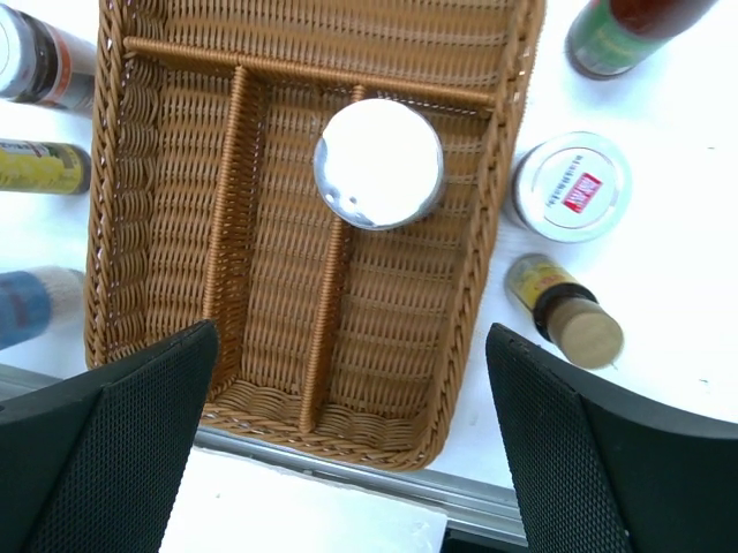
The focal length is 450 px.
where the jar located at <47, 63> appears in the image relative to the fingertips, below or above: above
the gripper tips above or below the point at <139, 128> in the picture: below
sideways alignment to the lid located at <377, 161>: right 0.9 cm
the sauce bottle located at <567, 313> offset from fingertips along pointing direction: 4.4 cm
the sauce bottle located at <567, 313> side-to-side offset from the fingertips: right 10.1 cm
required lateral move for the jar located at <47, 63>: left
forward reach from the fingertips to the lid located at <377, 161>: 9.0 cm
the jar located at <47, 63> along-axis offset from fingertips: 23.1 cm
